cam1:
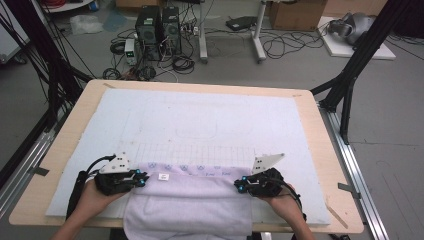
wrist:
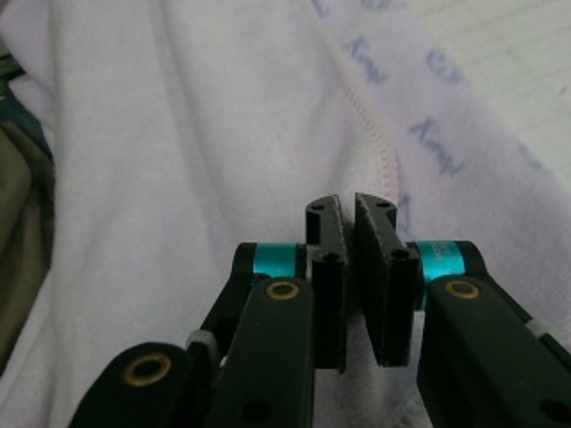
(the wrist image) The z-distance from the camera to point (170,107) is 18.9cm.
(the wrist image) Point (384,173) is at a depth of 13.1cm.
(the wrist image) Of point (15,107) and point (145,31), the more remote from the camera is point (15,107).
